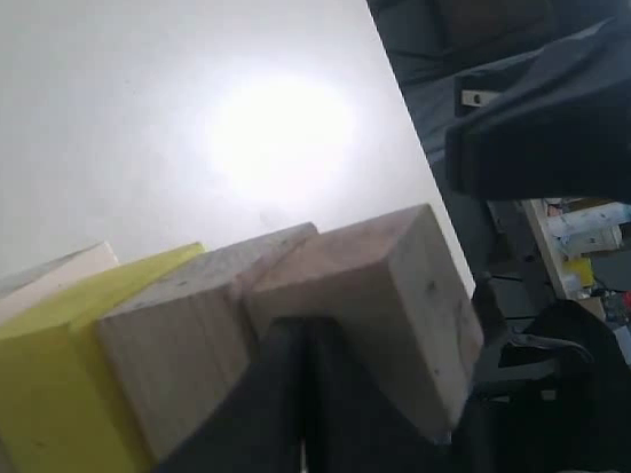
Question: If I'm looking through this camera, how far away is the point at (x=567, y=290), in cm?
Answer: About 182.5 cm.

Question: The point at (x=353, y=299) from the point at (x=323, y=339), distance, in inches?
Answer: About 0.6 in.

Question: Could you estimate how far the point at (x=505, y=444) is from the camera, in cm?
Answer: About 160.7 cm.

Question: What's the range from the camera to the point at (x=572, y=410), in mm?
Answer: About 1574 mm.

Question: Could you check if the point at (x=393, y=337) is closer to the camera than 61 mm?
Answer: Nope.

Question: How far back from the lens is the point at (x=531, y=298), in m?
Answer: About 1.914 m.

